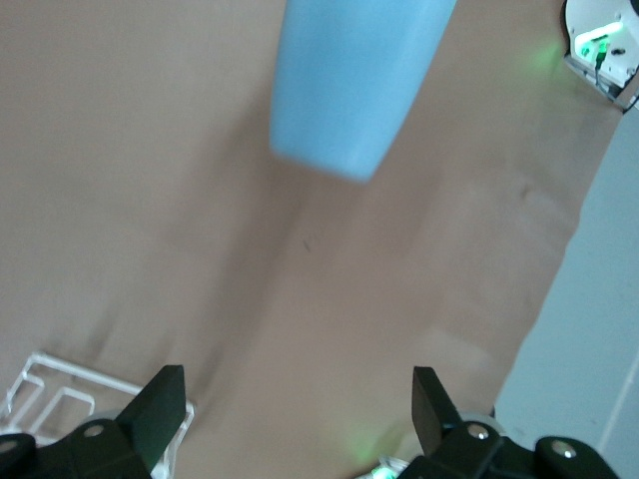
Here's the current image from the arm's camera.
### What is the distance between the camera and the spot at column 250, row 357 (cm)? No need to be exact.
Approx. 60 cm.

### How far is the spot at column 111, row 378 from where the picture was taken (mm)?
Approx. 542 mm.

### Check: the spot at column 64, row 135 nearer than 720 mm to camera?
Yes.

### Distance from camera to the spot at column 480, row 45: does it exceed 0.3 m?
Yes.

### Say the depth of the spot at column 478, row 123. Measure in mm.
Approx. 706 mm.

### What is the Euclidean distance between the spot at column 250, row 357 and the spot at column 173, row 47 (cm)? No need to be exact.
Approx. 47 cm.

